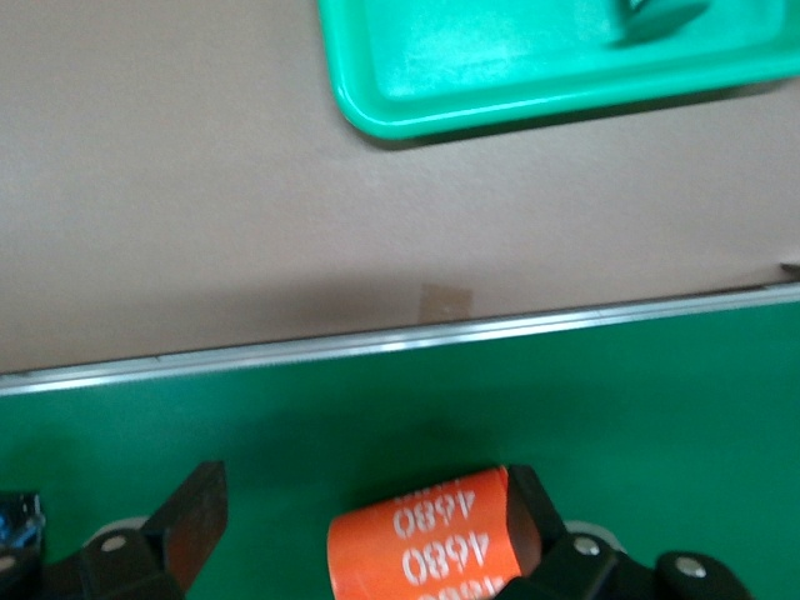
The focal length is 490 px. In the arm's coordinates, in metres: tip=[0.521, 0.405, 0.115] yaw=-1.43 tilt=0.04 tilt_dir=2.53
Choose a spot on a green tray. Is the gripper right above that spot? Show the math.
Green tray: at (420, 68)
Where the gripper would land: (380, 420)
Error right in the image ≈ 0.020 m
Error up in the image ≈ 0.168 m
Image right, in the arm's axes = (cos(yaw), sin(yaw)) = (cos(-1.43), sin(-1.43)) = (0.140, -0.990)
Image up, in the arm's axes = (-sin(yaw), cos(yaw)) = (0.990, 0.140)
Move = error right × image right + error up × image up = 0.020 × (0.140, -0.990) + 0.168 × (0.990, 0.140) = (0.169, 0.004) m
Goal = tip + move = (0.521, 0.405) + (0.169, 0.004) = (0.690, 0.409) m
Length of the move = √(0.169² + 0.004²) = 0.169 m
Lined up (within 0.02 m)? 0.169 ≥ 0.02, so no
